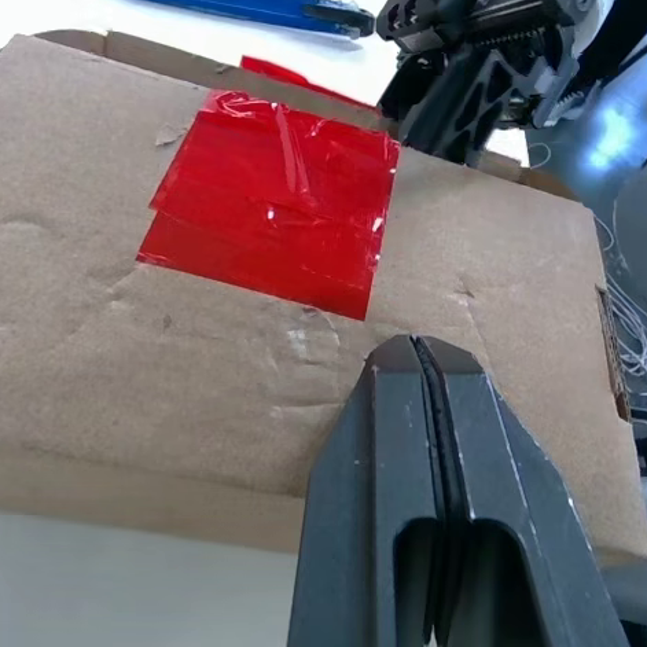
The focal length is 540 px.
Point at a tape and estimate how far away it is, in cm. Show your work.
Position in the image: (275, 199)
Edge pixels: (168, 170), (384, 229)
Size in pixels = √((384 − 168)² + (229 − 170)²) = 224 px
Physical size ≈ 4.8 cm
Depth = focal length × physical size ÷ size in pixels = 540 × 4.8 ÷ 224 = 11.6 cm
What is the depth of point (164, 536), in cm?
9.5
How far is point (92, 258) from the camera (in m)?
0.100
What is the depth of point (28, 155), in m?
0.105
